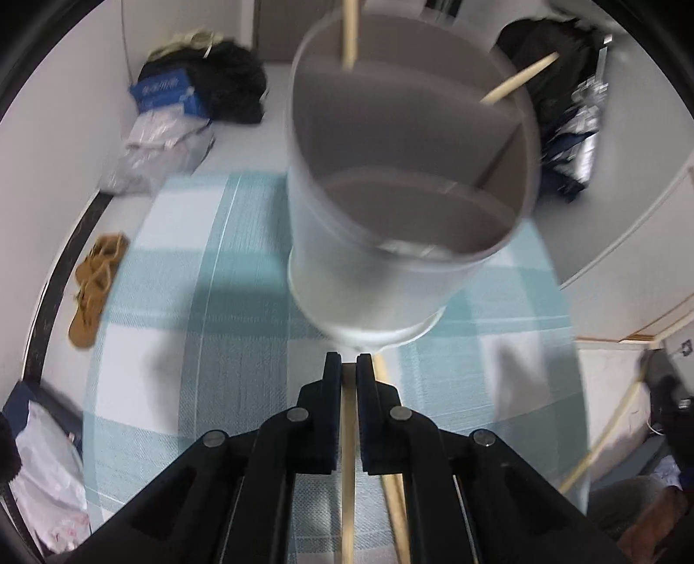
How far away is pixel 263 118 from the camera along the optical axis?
1.080 meters

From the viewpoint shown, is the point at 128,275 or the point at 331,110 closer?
the point at 331,110

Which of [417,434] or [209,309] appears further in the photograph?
[209,309]

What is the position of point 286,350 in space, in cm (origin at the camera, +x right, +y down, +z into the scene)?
(-3.9, 4.4, 16.8)

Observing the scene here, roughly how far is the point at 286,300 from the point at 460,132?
151mm

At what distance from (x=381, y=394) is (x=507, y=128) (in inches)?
5.34

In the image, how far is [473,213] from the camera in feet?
0.328

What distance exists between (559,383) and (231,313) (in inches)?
11.40

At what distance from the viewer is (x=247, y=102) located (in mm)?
913

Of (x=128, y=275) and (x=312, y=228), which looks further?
(x=128, y=275)

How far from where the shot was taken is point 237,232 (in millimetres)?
208

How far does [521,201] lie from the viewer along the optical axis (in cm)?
9.6

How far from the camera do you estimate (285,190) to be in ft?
0.796

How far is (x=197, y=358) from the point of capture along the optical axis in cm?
15.2

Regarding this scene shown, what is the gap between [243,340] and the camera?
0.165 metres

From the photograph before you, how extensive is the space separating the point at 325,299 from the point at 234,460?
94mm

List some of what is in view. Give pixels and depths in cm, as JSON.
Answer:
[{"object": "grey divided holder", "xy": [391, 269], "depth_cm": 10.0}, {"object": "checked cloth", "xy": [182, 348], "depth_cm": 15.3}]

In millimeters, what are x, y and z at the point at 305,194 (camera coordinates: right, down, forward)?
(-14, -30, 89)
